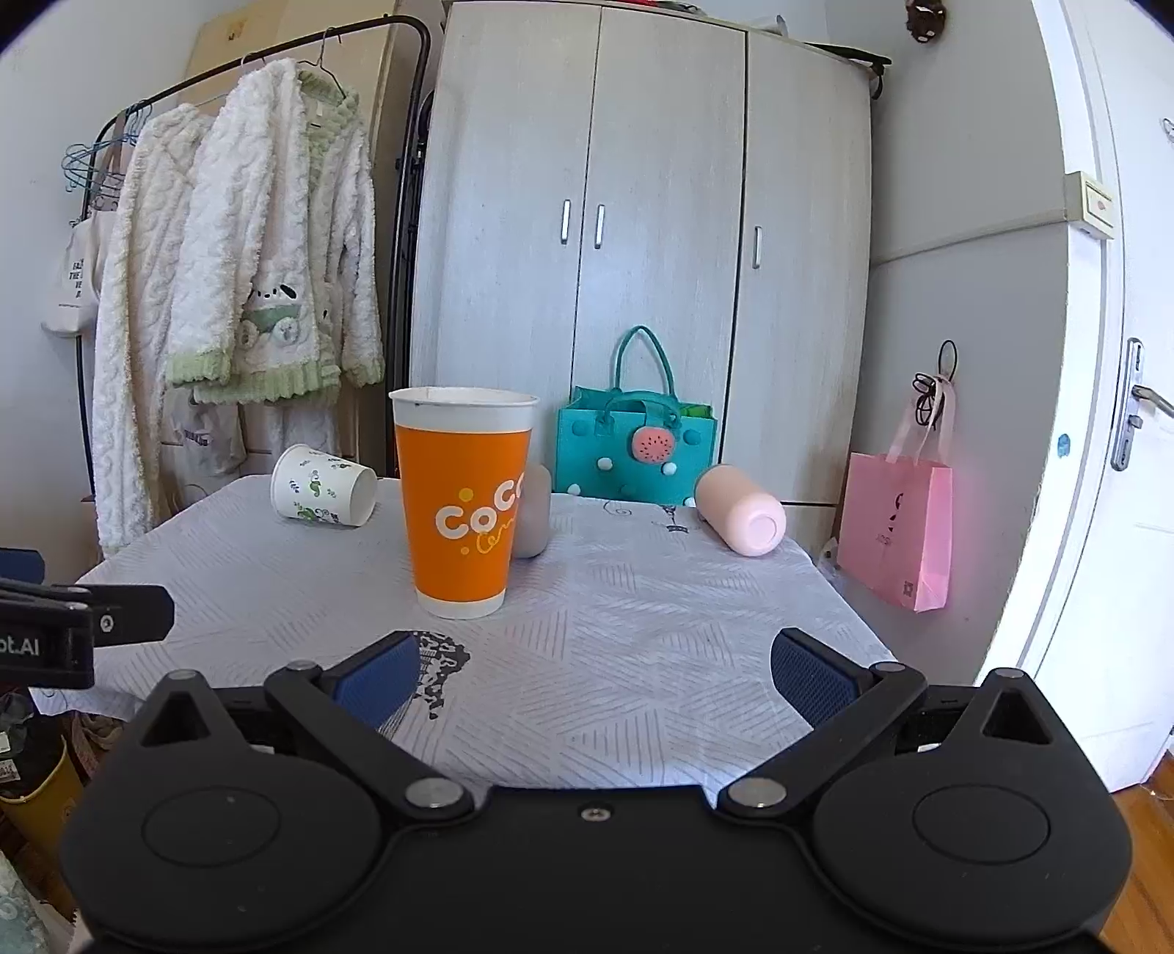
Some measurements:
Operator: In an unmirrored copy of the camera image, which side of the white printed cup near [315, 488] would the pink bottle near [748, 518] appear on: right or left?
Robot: Right.
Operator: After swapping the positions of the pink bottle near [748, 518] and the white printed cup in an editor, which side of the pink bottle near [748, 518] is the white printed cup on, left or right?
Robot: Right.
